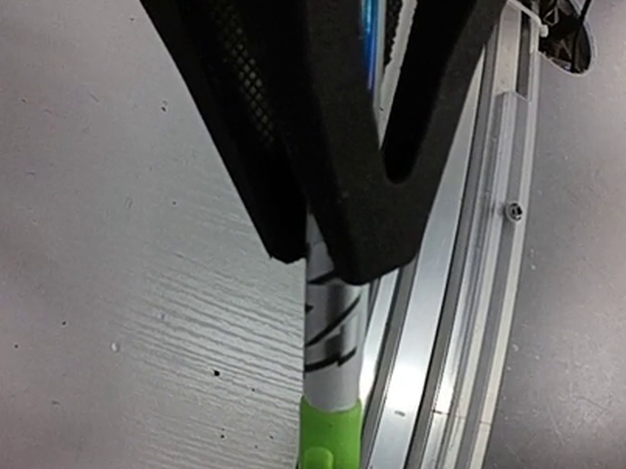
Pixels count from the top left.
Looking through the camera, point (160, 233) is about 224 millimetres away.
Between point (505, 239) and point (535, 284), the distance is 35 millimetres.
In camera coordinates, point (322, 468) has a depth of 84 millimetres.
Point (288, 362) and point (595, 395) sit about 211 millimetres from each other.
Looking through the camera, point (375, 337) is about 245 millimetres away.
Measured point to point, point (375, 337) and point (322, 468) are 163 millimetres apart.
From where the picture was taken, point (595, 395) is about 302 millimetres away.
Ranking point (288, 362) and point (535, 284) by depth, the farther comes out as point (535, 284).
